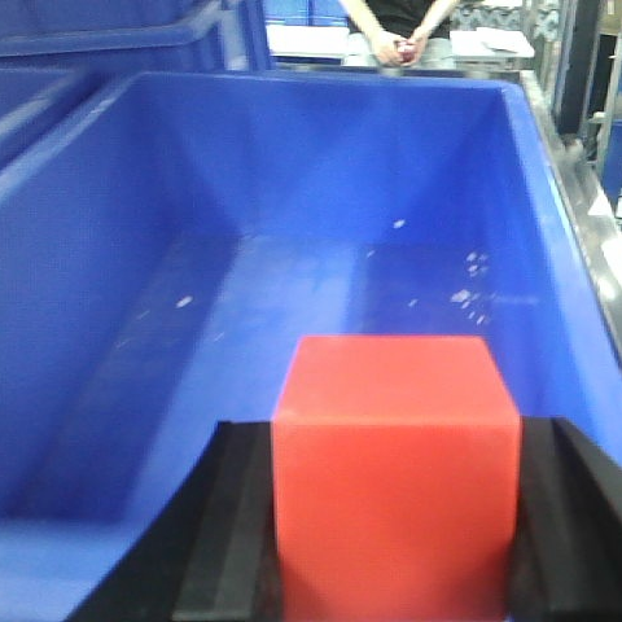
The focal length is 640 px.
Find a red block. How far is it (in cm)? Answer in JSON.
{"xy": [393, 468], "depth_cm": 8.2}
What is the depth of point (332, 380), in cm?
9.3
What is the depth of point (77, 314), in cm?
46.9
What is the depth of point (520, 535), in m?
0.085
